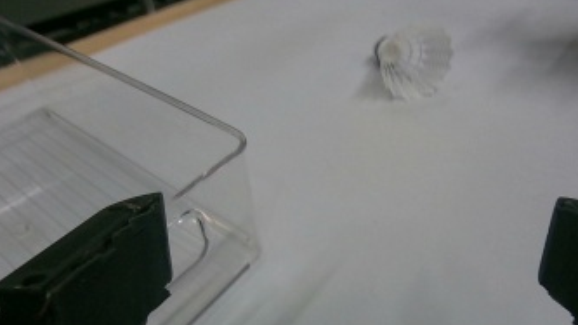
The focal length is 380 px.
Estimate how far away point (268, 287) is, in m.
0.200
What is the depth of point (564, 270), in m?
0.082
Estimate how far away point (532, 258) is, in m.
0.213
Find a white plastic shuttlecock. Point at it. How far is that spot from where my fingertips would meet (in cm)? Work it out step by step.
Where the fingertips would meet: at (351, 219), depth ≈ 11.4 cm
White plastic shuttlecock: at (415, 51), depth ≈ 33.3 cm
Forward = object depth - fingertip depth = 33.3 - 11.4 = 21.9 cm
Right of the fingertips ≈ 7.6 cm
Down from the fingertips ≈ -13.5 cm
Straight-line distance = sqrt(forward^2 + right^2 + down^2) = sqrt(21.9^2 + 7.6^2 + (-13.5)^2) = 26.8 cm
